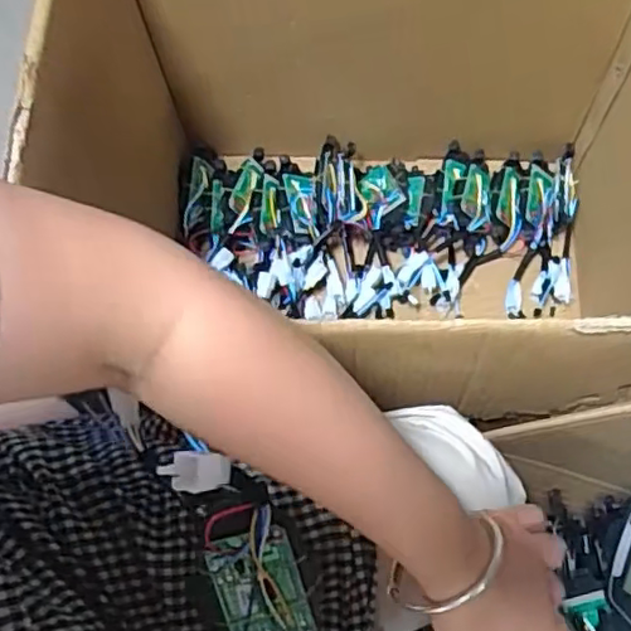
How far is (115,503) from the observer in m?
0.459

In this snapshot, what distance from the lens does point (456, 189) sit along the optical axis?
3.065 ft

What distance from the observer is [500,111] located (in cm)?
88.7

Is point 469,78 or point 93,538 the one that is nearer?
point 93,538

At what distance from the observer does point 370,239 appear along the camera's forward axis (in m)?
0.972

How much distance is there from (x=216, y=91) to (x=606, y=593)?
70.7cm

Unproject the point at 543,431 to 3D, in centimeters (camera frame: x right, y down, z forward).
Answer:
(15.9, 8.1, 49.1)

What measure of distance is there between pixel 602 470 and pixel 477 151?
51.6 cm

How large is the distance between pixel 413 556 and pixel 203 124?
712mm

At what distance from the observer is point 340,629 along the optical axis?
447mm

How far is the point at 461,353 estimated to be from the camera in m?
0.506

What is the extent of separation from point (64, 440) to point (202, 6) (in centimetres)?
51.5

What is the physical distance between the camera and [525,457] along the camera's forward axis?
0.579 m

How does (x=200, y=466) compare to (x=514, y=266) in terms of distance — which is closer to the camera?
(x=200, y=466)

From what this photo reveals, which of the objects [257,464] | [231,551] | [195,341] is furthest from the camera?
[231,551]

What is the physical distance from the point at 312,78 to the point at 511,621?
665mm

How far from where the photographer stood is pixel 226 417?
343 millimetres

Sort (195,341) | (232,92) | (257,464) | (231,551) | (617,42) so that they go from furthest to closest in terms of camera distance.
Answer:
(232,92) > (617,42) > (231,551) > (257,464) > (195,341)

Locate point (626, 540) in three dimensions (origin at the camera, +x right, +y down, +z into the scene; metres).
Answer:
(0.217, 0.157, 0.480)

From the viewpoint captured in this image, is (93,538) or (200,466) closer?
(200,466)

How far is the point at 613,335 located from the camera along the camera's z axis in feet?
1.569

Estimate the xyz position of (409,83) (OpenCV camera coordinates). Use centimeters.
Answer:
(11.2, -26.8, 86.6)

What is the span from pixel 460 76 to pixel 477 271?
243 millimetres
